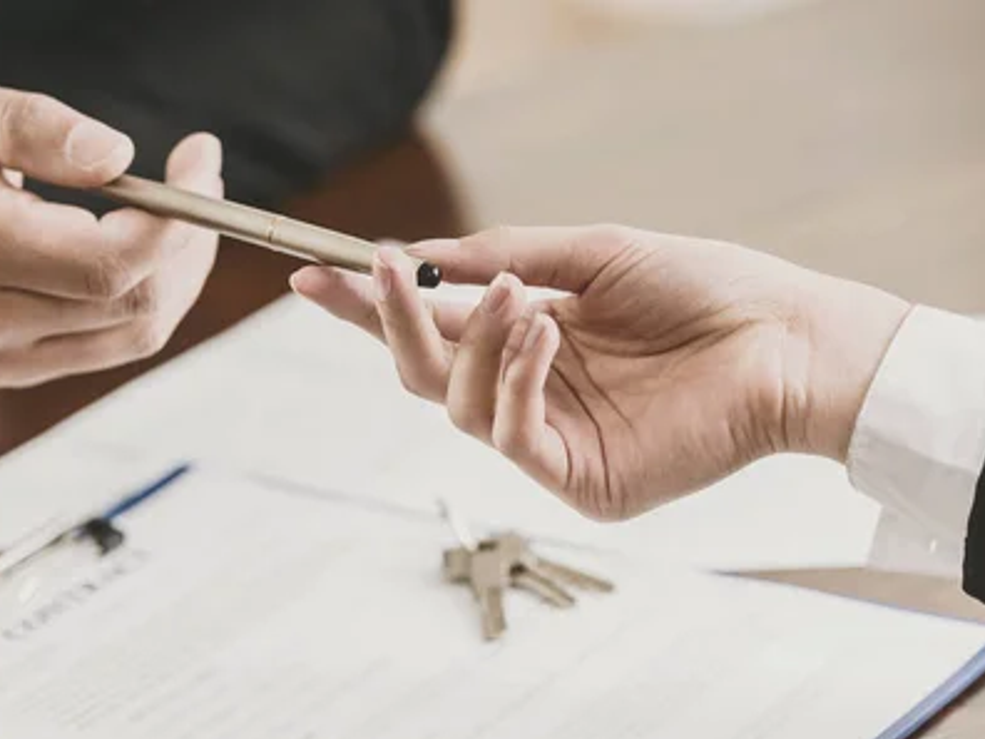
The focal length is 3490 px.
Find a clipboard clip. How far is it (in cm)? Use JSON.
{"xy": [16, 563], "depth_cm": 112.6}
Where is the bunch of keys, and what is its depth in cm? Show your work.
Pixel: (508, 573)
Edge pixels: (443, 556), (610, 590)
Span in pixels = sqrt((610 - 443)**2 + (590 - 556)**2) = 170 px
Actual span ~ 5.4 cm
Distance = focal length * actual span / span in pixels = 3490 * 5.4 / 170 = 110.9 cm
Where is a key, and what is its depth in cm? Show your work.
Pixel: (548, 566)
Edge pixels: (493, 541), (610, 590)
Span in pixels = sqrt((610 - 493)**2 + (590 - 541)**2) = 127 px
Actual span ~ 4.0 cm
Distance = focal length * actual span / span in pixels = 3490 * 4.0 / 127 = 109.9 cm
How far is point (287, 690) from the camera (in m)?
1.052
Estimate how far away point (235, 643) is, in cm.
108.1
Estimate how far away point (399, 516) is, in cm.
115.6
